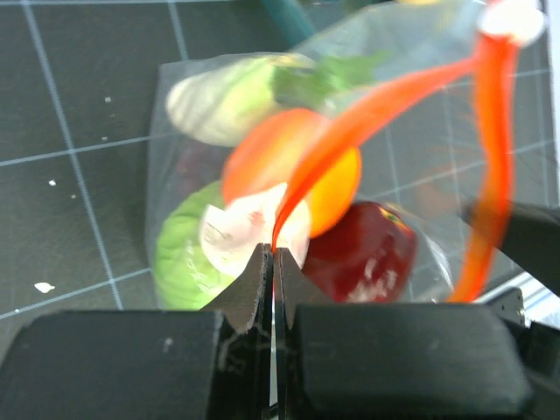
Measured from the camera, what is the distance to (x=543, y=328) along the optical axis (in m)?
0.40

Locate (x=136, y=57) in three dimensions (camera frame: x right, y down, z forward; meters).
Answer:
(-0.118, -0.126, 0.278)

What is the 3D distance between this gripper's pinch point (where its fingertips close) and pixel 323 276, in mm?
59

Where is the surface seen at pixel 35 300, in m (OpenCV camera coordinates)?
(-0.188, 0.068, 0.260)

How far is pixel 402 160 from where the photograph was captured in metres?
0.41

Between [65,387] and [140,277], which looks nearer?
[65,387]

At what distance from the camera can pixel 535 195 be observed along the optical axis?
1.765 ft

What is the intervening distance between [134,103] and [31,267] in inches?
5.89

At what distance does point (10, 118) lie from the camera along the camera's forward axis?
24.6cm

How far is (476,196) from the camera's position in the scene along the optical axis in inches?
18.72

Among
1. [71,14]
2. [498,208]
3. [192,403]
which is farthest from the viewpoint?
[71,14]

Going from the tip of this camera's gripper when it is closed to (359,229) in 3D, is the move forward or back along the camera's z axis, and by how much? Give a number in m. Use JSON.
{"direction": "forward", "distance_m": 0.057}

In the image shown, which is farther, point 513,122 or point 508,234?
point 513,122

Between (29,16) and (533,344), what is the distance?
58.1 cm

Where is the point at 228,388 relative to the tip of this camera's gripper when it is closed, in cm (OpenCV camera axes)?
(-0.3, 0.5, -10.5)

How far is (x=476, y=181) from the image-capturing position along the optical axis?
1.552 ft

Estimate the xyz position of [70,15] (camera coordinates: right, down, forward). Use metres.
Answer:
(-0.159, -0.149, 0.257)

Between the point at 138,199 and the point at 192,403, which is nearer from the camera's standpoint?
the point at 192,403

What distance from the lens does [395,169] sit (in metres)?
0.41

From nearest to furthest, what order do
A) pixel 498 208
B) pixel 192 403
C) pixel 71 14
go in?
pixel 192 403 → pixel 498 208 → pixel 71 14

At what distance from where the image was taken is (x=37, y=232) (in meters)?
0.26

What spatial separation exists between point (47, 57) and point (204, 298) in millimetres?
220

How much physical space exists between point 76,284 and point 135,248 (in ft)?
0.17

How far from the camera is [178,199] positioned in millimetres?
299

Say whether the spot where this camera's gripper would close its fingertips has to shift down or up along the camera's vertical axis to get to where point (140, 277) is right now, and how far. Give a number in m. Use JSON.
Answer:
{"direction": "down", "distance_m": 0.038}

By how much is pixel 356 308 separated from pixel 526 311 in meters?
0.65
